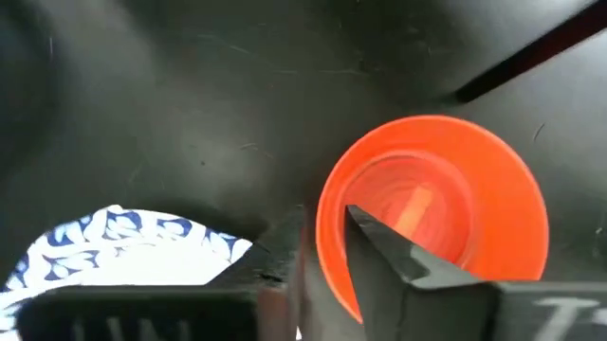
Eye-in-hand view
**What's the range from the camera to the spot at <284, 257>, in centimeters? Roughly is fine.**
Somewhere near 7 cm.

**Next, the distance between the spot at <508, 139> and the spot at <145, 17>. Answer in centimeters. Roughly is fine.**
Somewhere around 26 cm.

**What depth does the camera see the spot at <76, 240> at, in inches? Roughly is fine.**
About 6 in from the camera.

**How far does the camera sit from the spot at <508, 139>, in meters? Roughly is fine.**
It's about 0.20 m away.

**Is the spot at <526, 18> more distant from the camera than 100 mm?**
yes

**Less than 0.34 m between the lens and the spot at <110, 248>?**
yes

